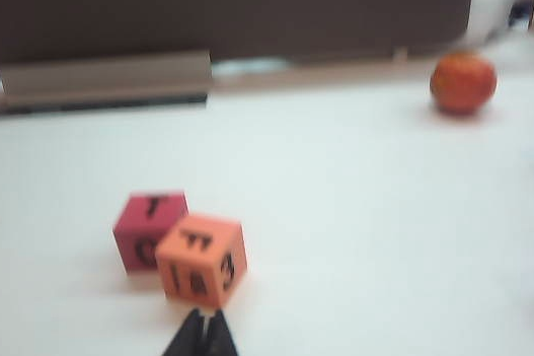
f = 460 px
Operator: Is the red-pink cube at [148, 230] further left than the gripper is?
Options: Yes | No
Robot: Yes
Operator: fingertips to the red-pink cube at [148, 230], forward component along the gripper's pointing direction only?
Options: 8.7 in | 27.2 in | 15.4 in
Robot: 8.7 in
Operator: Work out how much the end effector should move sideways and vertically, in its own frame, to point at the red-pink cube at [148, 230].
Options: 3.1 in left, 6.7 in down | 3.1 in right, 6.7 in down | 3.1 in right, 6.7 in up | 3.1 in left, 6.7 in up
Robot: 3.1 in left, 6.7 in down
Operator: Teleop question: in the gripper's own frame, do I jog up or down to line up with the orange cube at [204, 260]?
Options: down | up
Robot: down
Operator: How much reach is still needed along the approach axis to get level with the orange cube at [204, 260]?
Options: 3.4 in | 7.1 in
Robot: 7.1 in
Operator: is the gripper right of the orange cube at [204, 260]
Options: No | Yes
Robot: Yes
